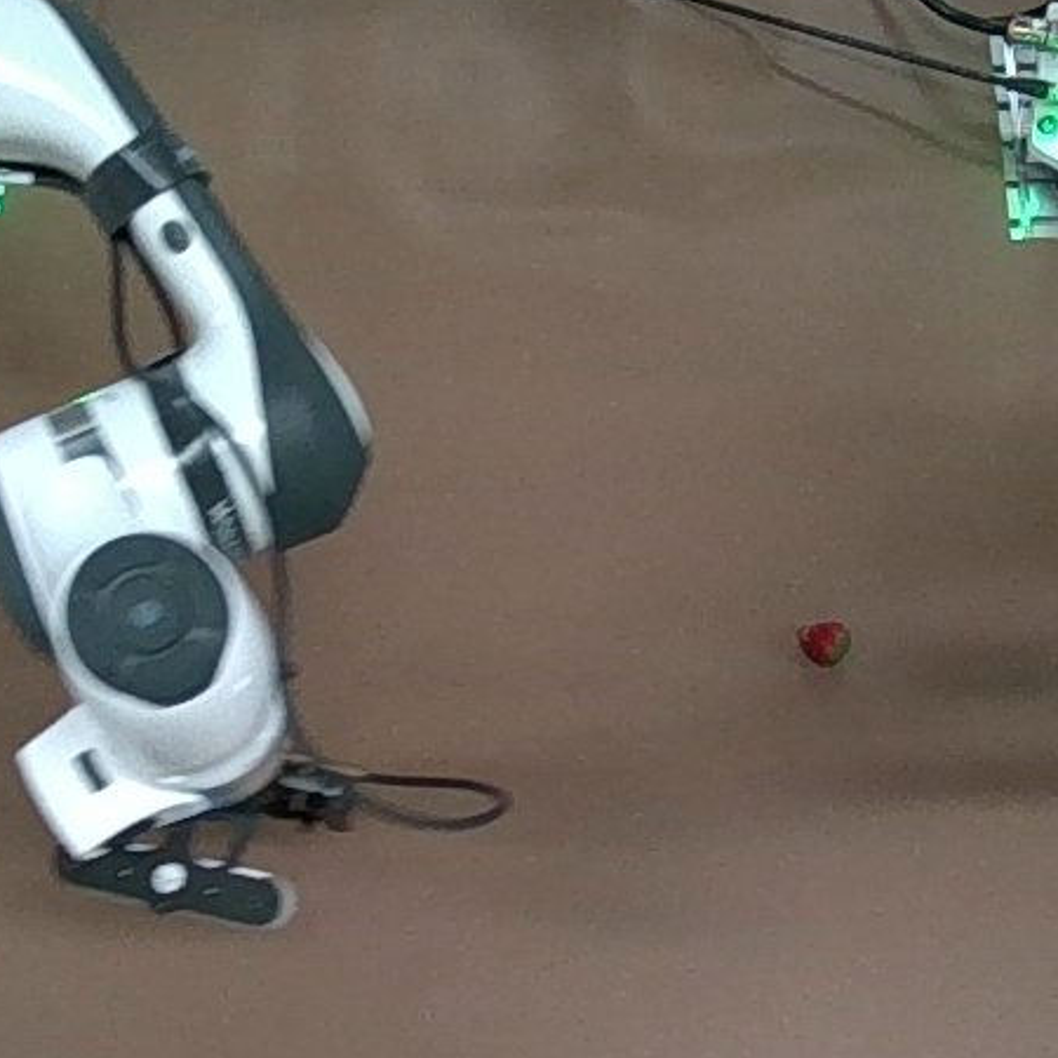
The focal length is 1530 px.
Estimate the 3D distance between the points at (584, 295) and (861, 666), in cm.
37.0
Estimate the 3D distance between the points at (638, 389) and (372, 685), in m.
0.319
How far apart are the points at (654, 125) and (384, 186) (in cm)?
22.8
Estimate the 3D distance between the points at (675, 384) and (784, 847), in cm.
37.9
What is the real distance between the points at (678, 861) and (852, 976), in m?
0.142
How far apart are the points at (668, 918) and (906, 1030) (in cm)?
17.7
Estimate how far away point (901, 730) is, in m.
1.109
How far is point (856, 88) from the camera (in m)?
1.291
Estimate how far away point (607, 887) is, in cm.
107.1
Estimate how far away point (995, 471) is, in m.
1.177
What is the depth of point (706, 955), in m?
1.059
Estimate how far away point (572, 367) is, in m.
1.207
